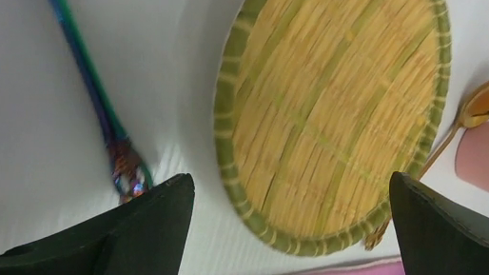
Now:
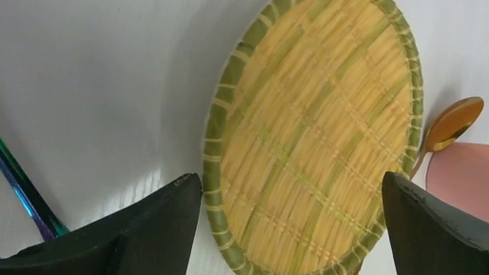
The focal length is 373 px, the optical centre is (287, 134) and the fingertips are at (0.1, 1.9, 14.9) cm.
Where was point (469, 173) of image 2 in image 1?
out of view
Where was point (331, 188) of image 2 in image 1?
[354, 147]
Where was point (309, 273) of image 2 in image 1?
[335, 232]
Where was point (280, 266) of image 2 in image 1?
[304, 228]
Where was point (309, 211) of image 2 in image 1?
[332, 172]
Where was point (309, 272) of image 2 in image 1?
[335, 231]
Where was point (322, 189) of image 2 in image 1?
[343, 149]
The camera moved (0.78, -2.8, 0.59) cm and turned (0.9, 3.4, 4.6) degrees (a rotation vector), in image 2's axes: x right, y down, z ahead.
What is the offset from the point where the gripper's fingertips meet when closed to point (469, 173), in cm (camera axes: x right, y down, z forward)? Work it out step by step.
Same point in image 1: out of view, so can't triangulate
Depth by eye: about 31.5 cm
Right of the camera = (x - centre x) * depth / focal length = (469 - 287) * 31.5 / 373 = 15.4 cm
Down from the camera = (y - centre y) * depth / focal length = (173 - 134) * 31.5 / 373 = 3.3 cm
Offset = (right, down, depth) - fingertips = (15.4, 3.3, 31.5) - (0.1, 1.9, 14.9) = (15.3, 1.4, 16.6) cm
Would closing now pinch that exact spot? no
